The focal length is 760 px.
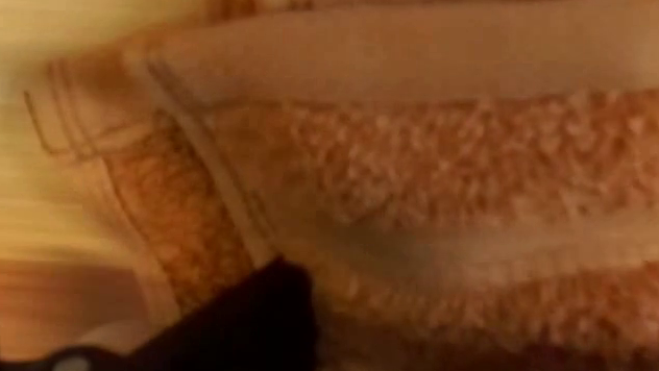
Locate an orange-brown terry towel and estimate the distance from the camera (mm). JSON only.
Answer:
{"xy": [516, 167], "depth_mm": 112}

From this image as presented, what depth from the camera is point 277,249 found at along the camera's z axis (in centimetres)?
12.6

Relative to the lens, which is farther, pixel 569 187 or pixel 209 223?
pixel 209 223

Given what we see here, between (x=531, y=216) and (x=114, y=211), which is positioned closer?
(x=531, y=216)

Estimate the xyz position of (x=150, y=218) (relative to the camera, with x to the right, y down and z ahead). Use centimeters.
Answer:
(-3.1, 0.6, 13.3)

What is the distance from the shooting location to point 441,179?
113mm

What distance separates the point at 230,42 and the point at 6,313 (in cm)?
7.3

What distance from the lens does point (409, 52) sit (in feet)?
0.37

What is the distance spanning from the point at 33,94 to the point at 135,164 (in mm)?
21

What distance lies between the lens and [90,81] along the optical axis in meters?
0.13

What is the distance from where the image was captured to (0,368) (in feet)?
0.34

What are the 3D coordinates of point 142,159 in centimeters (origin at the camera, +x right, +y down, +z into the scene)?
(-3.2, -0.4, 13.1)

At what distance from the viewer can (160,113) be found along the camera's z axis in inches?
5.01

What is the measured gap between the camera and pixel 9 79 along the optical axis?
130 millimetres

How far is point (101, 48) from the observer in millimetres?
126

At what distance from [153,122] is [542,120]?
0.06 metres
